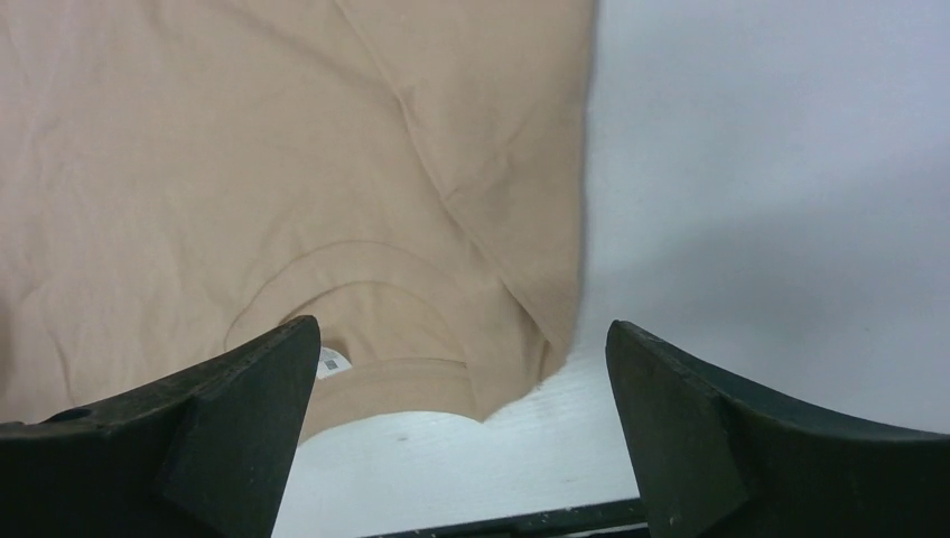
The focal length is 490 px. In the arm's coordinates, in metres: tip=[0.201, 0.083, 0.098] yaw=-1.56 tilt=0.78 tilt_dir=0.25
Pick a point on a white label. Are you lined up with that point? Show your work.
White label: pixel (334, 363)
Going straight down, the gripper lands at: (510, 280)
Error right in the image ≈ -0.102 m
Error up in the image ≈ -0.052 m
Image right, in the arm's axes = (cos(yaw), sin(yaw)) = (cos(-1.56), sin(-1.56)) = (0.011, -1.000)
Image up, in the arm's axes = (-sin(yaw), cos(yaw)) = (1.000, 0.011)
Move = error right · image right + error up · image up = -0.102 · (0.011, -1.000) + (-0.052) · (1.000, 0.011) = (-0.053, 0.101) m
Target = tip + move = (0.201, 0.083) + (-0.053, 0.101) = (0.148, 0.184) m
Distance to move = √((-0.053)² + 0.101²) = 0.114 m
Lined up (within 0.02 m)? 0.114 ≥ 0.02, so no
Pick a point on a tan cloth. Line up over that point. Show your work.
Tan cloth: pixel (281, 159)
Going straight down, the gripper lands at: (510, 280)
Error right in the image ≈ -0.131 m
Error up in the image ≈ 0.064 m
Image right, in the arm's axes = (cos(yaw), sin(yaw)) = (cos(-1.56), sin(-1.56)) = (0.011, -1.000)
Image up, in the arm's axes = (-sin(yaw), cos(yaw)) = (1.000, 0.011)
Move = error right · image right + error up · image up = -0.131 · (0.011, -1.000) + 0.064 · (1.000, 0.011) = (0.063, 0.132) m
Target = tip + move = (0.201, 0.083) + (0.063, 0.132) = (0.264, 0.215) m
Distance to move = √(0.063² + 0.132²) = 0.146 m
Already lined up (within 0.02 m)? 0.146 ≥ 0.02, so no
